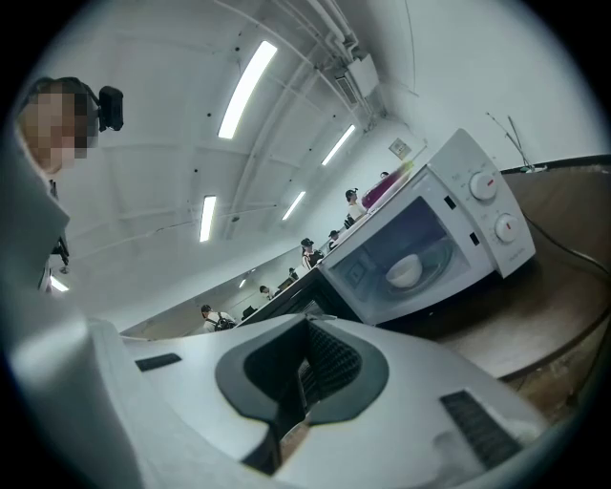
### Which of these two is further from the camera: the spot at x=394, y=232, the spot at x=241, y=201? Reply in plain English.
Of the spot at x=394, y=232 and the spot at x=241, y=201, the one sitting further away is the spot at x=241, y=201.

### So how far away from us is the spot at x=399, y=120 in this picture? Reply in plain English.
The distance between the lens and the spot at x=399, y=120 is 2.86 m.

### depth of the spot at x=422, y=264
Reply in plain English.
The picture puts the spot at x=422, y=264 at a depth of 0.34 m.

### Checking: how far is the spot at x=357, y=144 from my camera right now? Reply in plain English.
The spot at x=357, y=144 is at a depth of 3.73 m.

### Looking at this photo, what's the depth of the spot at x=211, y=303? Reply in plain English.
The spot at x=211, y=303 has a depth from the camera of 3.59 m.

